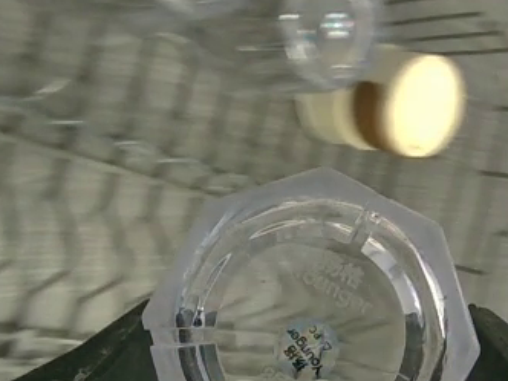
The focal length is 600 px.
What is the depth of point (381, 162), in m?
0.497
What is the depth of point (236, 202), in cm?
12.7
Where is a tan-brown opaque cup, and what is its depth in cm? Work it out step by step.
Pixel: (404, 110)
Edge pixels: (371, 149), (393, 46)
Apparent size = sqrt((393 - 371)^2 + (149 - 46)^2) = 105 px
Physical size: about 6.5 cm
Distance from the camera = focal length * physical size / apparent size = 600 * 6.5 / 105 = 37.1 cm
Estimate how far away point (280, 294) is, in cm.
12.7
